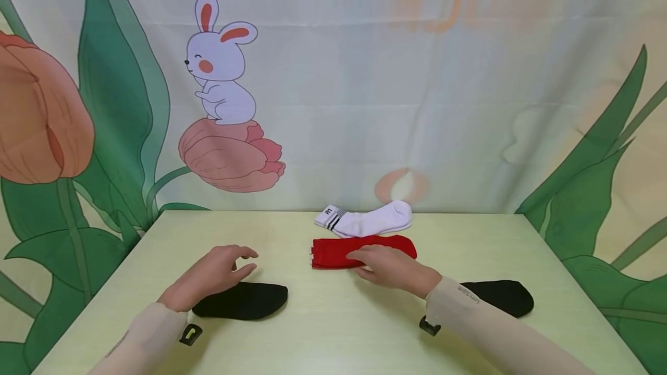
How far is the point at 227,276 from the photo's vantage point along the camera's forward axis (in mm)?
466

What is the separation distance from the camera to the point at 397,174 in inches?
27.81

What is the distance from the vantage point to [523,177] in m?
0.695

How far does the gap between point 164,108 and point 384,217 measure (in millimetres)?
555

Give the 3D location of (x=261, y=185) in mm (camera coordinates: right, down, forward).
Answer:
(-202, -1, 709)

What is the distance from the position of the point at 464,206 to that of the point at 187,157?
28.74 inches

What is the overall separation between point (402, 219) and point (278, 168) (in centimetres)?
34.5

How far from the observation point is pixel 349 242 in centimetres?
66.4

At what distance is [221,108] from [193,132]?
9.6 cm

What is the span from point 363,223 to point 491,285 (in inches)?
12.03

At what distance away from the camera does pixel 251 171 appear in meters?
0.673

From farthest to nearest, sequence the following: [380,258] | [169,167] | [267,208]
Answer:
[267,208], [169,167], [380,258]

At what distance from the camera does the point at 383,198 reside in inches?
29.91

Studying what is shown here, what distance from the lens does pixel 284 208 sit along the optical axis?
761mm

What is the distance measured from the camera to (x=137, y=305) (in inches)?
19.56

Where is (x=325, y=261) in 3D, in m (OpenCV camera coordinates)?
(-0.033, 0.187, 0.619)

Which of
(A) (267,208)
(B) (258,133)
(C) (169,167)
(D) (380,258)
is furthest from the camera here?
(A) (267,208)

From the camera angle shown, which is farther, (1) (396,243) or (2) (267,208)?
(2) (267,208)

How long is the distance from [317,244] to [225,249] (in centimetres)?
22.2

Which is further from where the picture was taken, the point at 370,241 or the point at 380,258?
the point at 370,241

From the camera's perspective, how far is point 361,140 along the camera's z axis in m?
0.626

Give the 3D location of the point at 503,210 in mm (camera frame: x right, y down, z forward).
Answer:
(459, 78, 788)

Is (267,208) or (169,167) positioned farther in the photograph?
(267,208)
